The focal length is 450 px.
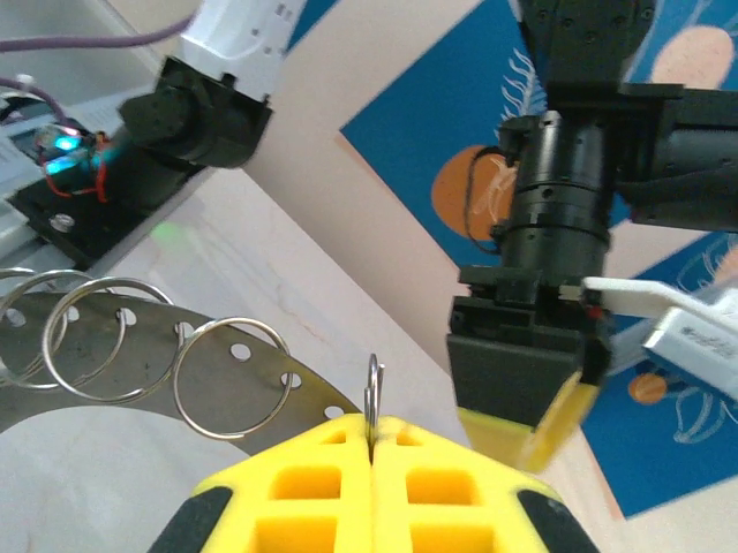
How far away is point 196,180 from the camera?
51.9 centimetres

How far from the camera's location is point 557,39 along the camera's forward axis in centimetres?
23.3

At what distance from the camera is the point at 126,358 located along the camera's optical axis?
141 mm

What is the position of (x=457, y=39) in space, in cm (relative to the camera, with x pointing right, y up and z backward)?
(12.2, 31.9, -60.6)

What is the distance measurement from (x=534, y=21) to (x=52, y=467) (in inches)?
13.86

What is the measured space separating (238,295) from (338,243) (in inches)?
12.79

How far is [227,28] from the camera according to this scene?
317mm

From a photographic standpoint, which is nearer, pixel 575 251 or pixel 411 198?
pixel 575 251

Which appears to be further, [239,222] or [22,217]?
[239,222]

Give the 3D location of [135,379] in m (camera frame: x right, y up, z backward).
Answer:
(-0.073, -0.033, -0.142)

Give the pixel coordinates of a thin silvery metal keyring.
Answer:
(375, 386)

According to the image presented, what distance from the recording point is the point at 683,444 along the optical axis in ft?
2.243

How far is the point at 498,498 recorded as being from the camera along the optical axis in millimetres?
62

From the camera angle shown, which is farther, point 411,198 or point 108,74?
point 411,198

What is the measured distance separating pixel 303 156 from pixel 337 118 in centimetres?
7.7

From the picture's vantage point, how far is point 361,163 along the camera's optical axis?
2.281ft

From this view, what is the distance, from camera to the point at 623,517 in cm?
66.7
